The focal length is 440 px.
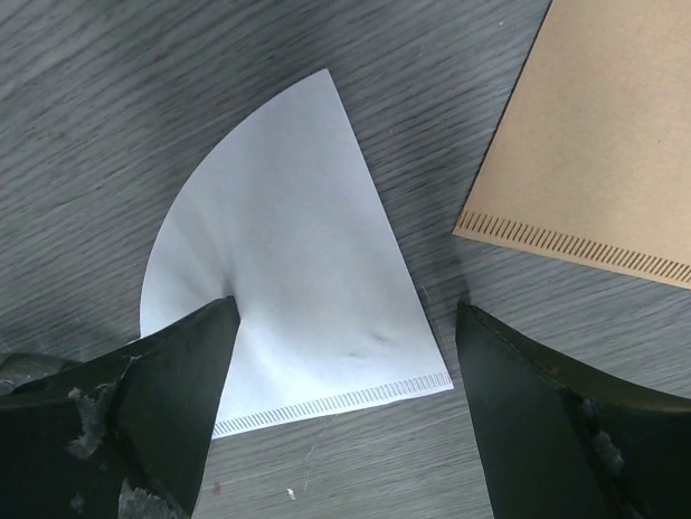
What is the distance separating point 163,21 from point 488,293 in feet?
0.404

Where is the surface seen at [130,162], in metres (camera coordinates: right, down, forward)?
(-0.063, -0.028, 0.129)

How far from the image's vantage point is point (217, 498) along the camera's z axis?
8.13 inches

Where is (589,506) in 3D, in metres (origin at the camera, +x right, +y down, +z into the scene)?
(0.040, 0.040, 0.070)

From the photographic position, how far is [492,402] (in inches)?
4.38

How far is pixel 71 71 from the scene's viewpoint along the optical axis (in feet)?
0.386

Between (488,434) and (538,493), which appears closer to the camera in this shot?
(538,493)

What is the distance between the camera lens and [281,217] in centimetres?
13.5

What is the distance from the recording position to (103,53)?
0.377 ft

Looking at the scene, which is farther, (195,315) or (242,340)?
(242,340)

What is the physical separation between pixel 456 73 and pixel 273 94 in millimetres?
49

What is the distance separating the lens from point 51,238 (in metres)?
0.142

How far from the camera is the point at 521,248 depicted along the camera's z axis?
0.137 metres

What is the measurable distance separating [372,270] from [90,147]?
3.62 inches

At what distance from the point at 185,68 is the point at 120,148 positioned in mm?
31

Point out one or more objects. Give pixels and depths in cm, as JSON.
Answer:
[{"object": "brown paper filter", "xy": [607, 141], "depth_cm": 12.0}, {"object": "white fan-shaped coffee filter", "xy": [289, 264], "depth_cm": 14.3}]

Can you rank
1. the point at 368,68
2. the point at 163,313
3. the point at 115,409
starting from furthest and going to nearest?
the point at 163,313
the point at 368,68
the point at 115,409

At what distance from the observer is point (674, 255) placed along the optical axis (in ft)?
0.445
